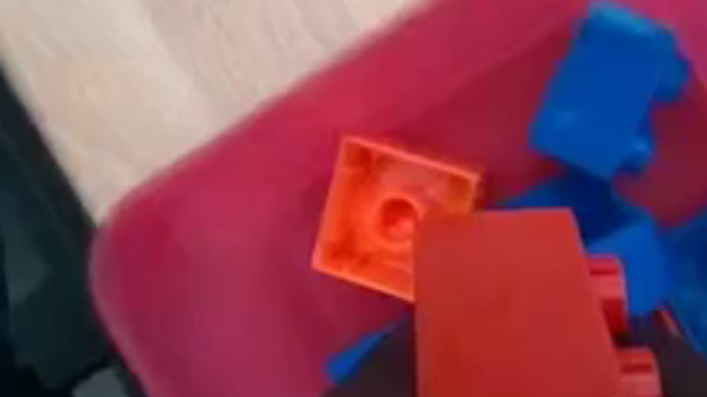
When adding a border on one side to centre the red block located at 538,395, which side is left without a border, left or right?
left
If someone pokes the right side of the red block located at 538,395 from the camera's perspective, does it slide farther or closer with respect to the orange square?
closer
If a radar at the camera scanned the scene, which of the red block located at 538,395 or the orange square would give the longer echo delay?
the orange square
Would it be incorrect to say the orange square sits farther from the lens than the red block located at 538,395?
no
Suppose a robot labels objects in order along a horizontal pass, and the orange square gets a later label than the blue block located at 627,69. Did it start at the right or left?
right
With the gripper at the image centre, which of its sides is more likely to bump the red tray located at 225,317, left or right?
left
